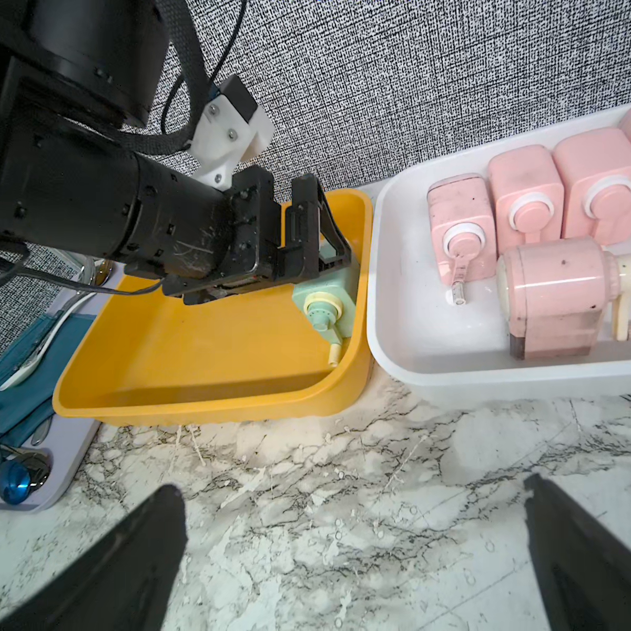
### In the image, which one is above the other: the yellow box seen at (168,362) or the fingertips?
the yellow box seen at (168,362)

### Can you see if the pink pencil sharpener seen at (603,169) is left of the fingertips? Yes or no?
no

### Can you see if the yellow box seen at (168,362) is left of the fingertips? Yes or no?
yes

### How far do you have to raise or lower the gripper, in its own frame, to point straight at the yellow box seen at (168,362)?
18.3 centimeters down

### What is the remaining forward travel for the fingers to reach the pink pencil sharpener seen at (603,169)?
approx. 23.5 centimeters

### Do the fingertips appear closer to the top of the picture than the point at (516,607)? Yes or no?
yes

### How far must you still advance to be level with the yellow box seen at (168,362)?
approx. 32.2 centimeters

